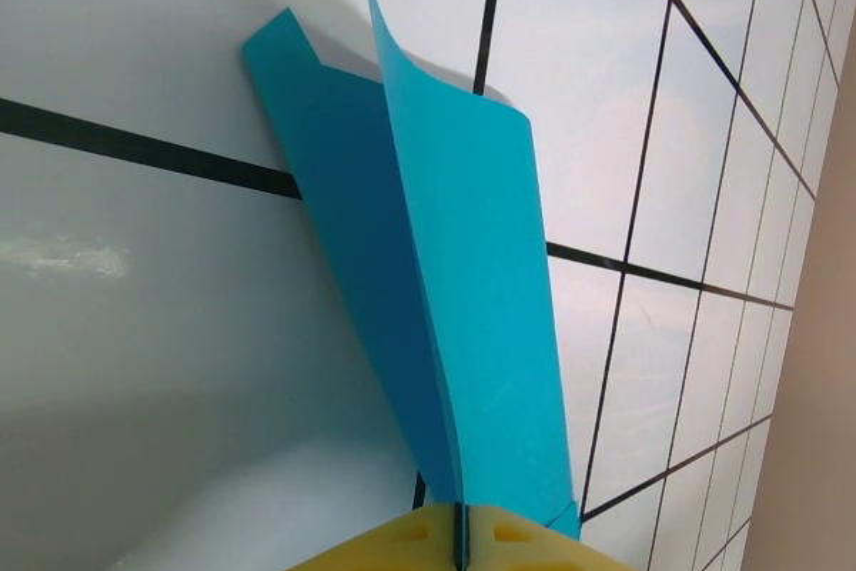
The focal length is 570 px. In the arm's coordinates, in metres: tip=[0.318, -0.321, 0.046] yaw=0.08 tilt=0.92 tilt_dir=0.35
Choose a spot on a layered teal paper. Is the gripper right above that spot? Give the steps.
Layered teal paper: pixel (414, 167)
Going straight down, the gripper lands at: (321, 466)
Offset right in the picture ≈ 0.021 m
Offset up in the picture ≈ 0.060 m
Picture right, in the arm's axes = (cos(yaw), sin(yaw)) = (cos(0.08), sin(0.08)) = (0.997, 0.080)
Picture up, in the arm's axes = (-sin(yaw), cos(yaw)) = (-0.080, 0.997)
Move = offset right × picture right + offset up × picture up = 0.021 × (0.997, 0.080) + 0.060 × (-0.080, 0.997) = (0.016, 0.061) m
New position = tip + move = (0.318, -0.321) + (0.016, 0.061) = (0.334, -0.260) m
Distance to move = √(0.016² + 0.061²) = 0.063 m
Lined up (within 0.02 m)? 0.063 ≥ 0.02, so no
